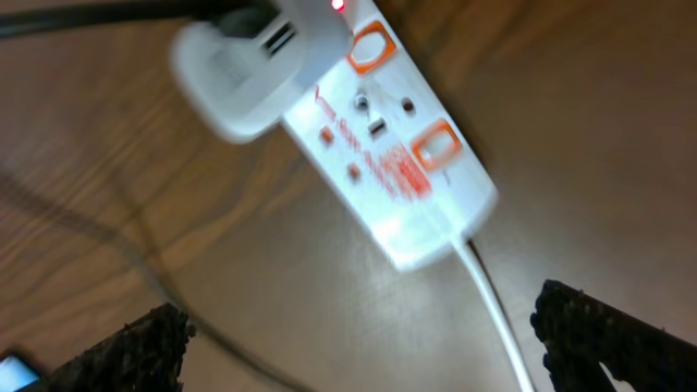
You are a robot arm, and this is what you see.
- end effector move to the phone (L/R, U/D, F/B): Left 27.9 centimetres; down 19.4 centimetres; forward 13.6 centimetres.
